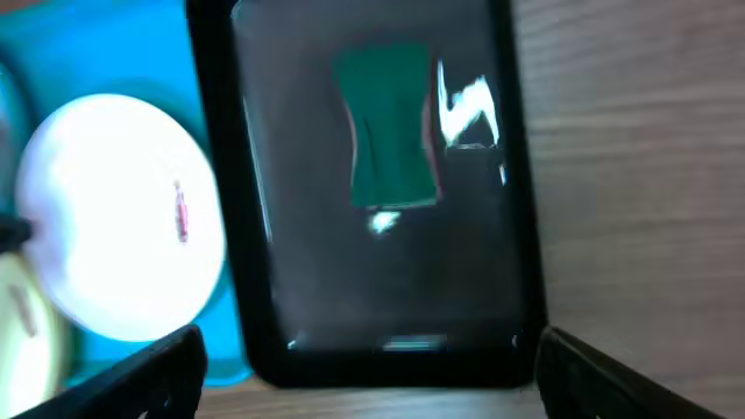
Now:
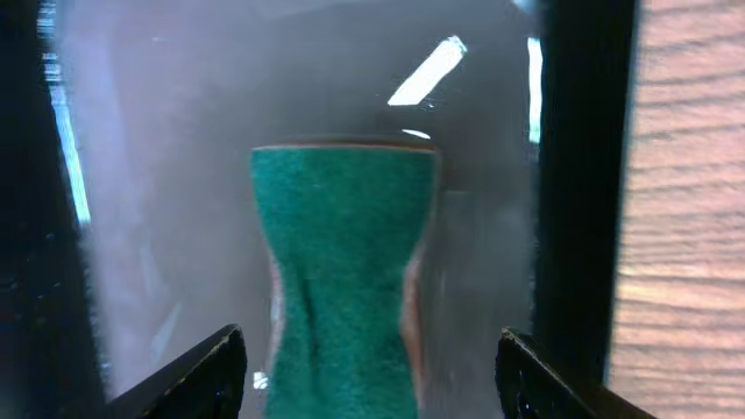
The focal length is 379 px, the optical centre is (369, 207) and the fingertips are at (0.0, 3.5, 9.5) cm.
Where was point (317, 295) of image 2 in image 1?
[372, 124]
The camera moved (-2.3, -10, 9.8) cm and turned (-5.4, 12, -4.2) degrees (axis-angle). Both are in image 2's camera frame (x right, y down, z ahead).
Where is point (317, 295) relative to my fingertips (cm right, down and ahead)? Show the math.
Match in image 1: (372, 124)
Lens distortion: small
Corrected for the turn = (372, 124) rotated by (5.4, -12, 4.2) degrees = (298, 81)
Disparity in y = 81 - 295 = -214 px
Pixels from centre = 81 - 207 = -126 px
Depth = (focal length * move down - pixels from centre * move ahead) / disparity = (379 * (-10) - (-126) * 9.8) / (-214) = (-3790 - (-1234.8)) / (-214) = -2555.2 / (-214) = 11.9 cm
Right of the camera = (x - centre x) * depth / focal length = (317 - 369) * 11.9 / 379 = -1.6 cm
Down from the camera = (y - centre y) * depth / focal length = (295 - 207) * 11.9 / 379 = 2.8 cm
From the fingertips = (right, down, depth) - fingertips = (-1.6, 2.8, 11.9) - (0.0, 3.5, 9.5) = (-1.6, -0.7, 2.4) cm
Between the fingers? no
